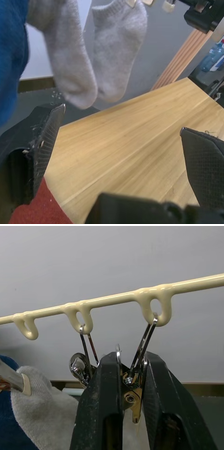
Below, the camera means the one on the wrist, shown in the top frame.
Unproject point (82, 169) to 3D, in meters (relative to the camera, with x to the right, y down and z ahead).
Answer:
(-0.044, 0.088, 0.279)

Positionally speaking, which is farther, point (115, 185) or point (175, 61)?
point (175, 61)

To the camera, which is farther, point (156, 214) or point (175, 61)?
point (175, 61)

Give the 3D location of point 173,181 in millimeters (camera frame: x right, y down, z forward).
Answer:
(103, 115, 302)

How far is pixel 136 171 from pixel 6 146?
0.267 metres

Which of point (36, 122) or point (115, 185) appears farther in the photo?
point (115, 185)

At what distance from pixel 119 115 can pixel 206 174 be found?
1.061ft

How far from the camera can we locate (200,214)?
52 millimetres

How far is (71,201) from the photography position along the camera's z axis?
239 mm

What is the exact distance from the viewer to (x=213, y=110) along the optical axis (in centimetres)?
52.3

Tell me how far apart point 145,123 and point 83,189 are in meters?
0.202

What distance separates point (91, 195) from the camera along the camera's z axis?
0.251 meters

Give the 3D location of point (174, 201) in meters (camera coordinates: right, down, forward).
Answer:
(0.095, 0.134, 0.274)

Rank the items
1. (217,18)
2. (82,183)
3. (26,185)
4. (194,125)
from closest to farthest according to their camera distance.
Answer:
(26,185) < (217,18) < (82,183) < (194,125)

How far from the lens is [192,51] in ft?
1.536

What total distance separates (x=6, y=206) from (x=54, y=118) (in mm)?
37

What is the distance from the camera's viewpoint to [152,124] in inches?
15.93

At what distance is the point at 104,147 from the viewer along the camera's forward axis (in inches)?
12.70

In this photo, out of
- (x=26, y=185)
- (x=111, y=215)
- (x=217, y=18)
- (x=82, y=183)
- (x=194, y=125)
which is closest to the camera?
(x=111, y=215)

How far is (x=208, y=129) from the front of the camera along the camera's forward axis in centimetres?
44.8

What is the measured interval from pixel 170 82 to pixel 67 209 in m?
0.446

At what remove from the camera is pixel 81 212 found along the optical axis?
0.760 feet

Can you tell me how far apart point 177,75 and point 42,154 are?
0.516 meters
